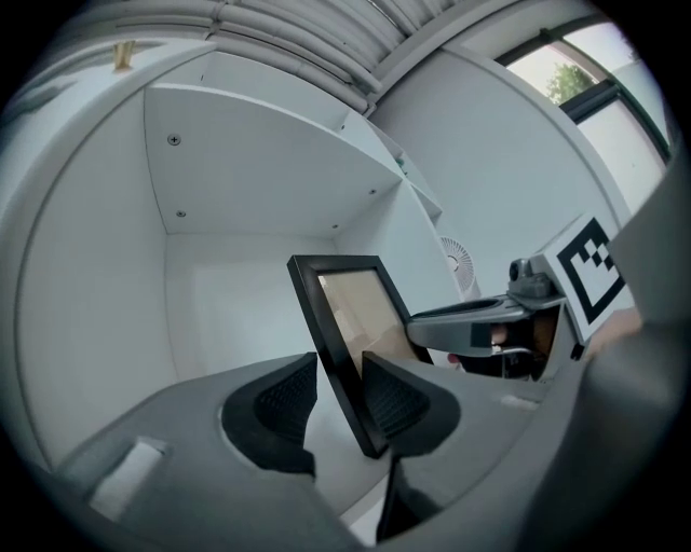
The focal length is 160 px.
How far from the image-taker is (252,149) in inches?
5.93

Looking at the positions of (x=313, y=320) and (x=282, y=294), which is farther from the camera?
(x=282, y=294)

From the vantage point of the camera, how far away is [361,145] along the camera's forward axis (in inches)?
13.87

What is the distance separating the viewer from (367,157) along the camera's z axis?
8.62 inches

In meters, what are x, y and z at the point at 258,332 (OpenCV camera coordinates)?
(-0.151, 0.104, 0.257)

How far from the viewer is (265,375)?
2.67 inches

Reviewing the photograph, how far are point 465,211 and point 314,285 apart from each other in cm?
85.7

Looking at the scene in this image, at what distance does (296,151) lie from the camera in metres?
0.18

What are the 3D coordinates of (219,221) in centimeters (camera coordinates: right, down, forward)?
(-22.0, -9.2, 23.9)

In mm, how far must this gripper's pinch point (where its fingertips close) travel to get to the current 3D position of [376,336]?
31

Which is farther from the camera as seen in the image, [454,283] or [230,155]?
[454,283]

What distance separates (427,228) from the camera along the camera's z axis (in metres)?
0.27

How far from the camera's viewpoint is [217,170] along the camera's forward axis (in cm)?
15.5

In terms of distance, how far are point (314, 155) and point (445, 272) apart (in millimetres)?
273

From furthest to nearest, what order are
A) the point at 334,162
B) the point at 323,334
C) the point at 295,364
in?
the point at 334,162 → the point at 323,334 → the point at 295,364

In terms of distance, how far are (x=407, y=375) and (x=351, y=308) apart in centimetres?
7.1

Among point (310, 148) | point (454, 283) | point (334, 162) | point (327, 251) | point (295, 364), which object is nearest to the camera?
point (295, 364)

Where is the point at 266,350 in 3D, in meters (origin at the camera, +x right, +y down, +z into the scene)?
(-0.137, 0.135, 0.252)

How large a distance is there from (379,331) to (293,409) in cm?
9.1

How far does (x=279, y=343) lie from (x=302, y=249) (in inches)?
8.44

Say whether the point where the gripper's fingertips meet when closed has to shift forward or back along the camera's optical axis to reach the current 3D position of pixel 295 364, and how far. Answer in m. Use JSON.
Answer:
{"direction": "back", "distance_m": 0.022}

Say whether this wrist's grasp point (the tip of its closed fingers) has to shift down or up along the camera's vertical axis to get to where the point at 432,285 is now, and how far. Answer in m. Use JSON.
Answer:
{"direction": "up", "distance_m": 0.033}

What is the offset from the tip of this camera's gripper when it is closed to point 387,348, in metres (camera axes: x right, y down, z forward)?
(0.030, 0.014, 0.025)

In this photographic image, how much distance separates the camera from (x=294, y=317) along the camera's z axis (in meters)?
0.31

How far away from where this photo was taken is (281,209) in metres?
0.27

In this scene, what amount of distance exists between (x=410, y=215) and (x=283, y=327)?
1.055 ft
